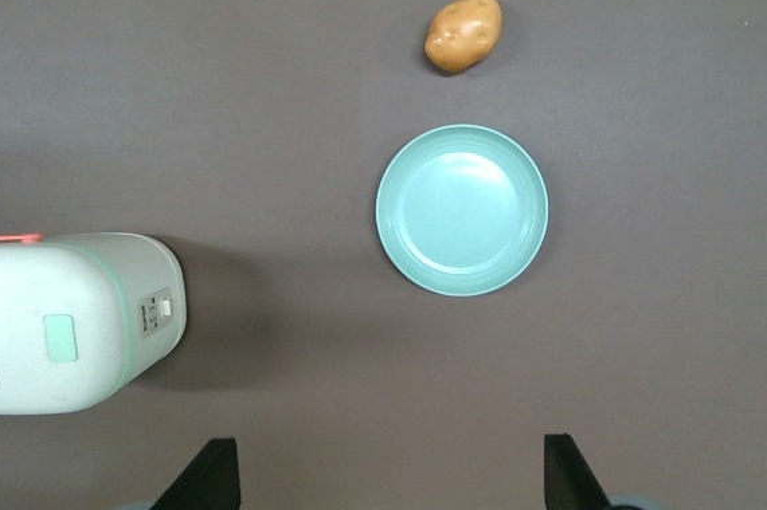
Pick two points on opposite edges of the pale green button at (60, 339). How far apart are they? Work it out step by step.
True size ≈ 4.4 cm
Edge pixels: (58, 314), (63, 362)
Apparent size = √((63 - 58)² + (362 - 314)²) = 48 px
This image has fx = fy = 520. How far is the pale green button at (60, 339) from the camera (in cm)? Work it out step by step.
Depth = focal length × true size / apparent size = 520 × 4.4 / 48 = 47.7 cm
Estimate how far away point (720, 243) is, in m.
0.62
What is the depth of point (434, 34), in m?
0.55
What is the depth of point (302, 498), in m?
0.67
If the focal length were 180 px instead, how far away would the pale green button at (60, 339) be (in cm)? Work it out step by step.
Depth = focal length × true size / apparent size = 180 × 4.4 / 48 = 16.5 cm
